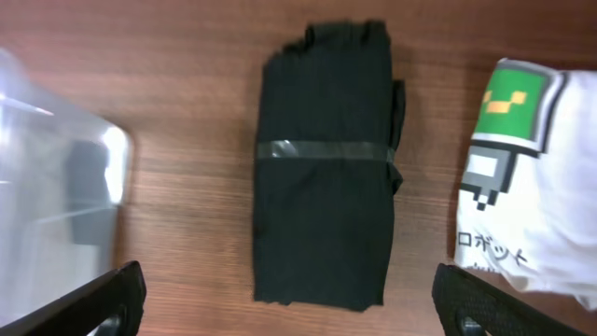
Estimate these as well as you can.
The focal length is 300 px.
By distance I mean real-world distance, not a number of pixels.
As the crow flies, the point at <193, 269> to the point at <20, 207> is 13.7 cm.
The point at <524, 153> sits 23.8 cm from the camera.
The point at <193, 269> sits 27.4 cm from the camera.
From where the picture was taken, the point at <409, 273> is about 26.4 cm away.
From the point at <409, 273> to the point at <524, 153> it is 13.5 cm.
